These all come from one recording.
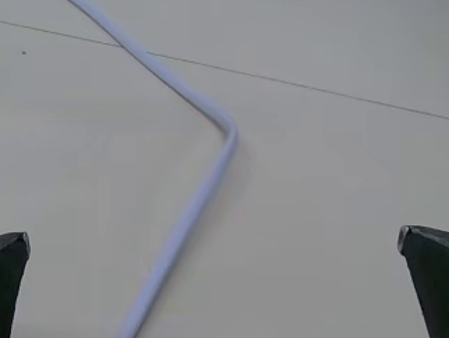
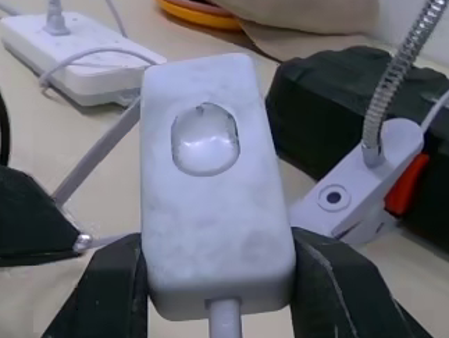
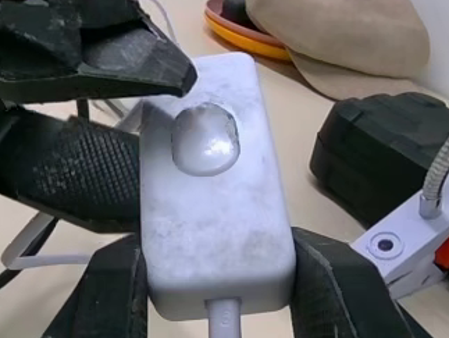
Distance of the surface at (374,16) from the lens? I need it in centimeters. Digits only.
60.3
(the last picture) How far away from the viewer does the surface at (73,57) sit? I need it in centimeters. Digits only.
9.3
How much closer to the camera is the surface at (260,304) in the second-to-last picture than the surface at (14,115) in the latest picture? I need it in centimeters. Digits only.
6.6
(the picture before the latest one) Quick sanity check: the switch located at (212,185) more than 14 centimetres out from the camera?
No.
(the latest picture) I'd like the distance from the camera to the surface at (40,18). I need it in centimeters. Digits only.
9.3
